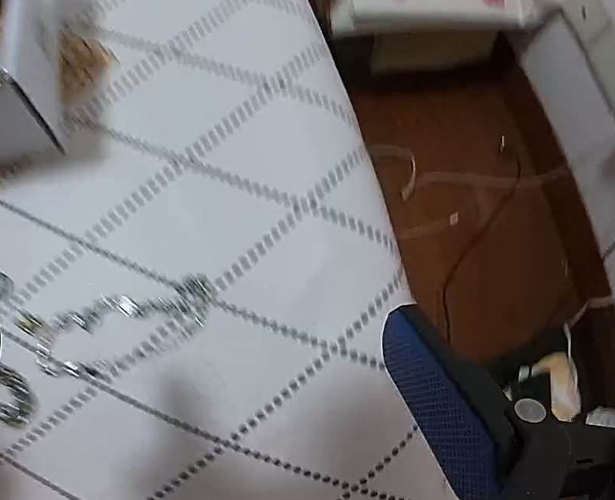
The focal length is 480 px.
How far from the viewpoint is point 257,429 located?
0.654 feet

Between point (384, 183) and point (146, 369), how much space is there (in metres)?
0.56

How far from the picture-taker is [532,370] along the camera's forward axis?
62.0 cm

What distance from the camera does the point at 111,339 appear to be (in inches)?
7.79

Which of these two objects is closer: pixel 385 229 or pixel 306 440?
pixel 306 440

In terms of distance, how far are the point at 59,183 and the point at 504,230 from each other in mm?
677

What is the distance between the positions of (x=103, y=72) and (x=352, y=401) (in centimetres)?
21.0

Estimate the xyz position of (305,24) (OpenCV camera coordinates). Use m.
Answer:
(0.003, -0.127, 0.250)

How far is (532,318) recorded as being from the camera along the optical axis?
69.8 centimetres

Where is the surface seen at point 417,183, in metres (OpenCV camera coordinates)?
(0.172, -0.096, 0.717)

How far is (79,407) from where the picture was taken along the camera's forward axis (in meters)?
0.19

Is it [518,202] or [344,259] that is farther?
[518,202]

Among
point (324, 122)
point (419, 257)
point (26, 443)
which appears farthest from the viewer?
point (419, 257)

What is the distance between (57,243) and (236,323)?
9.3 centimetres

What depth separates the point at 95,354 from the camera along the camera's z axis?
19.5 cm

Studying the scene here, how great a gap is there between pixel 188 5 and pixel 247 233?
5.56 inches

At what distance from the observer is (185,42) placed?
0.777 feet

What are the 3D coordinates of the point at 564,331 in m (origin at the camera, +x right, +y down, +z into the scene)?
(0.387, 0.131, 0.629)

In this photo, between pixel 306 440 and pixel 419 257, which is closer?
pixel 306 440

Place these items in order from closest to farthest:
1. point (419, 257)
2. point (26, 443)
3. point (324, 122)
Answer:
1. point (26, 443)
2. point (324, 122)
3. point (419, 257)

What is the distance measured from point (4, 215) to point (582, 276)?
0.79 metres

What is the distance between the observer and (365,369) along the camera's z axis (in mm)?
212

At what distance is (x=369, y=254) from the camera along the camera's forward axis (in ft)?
0.73
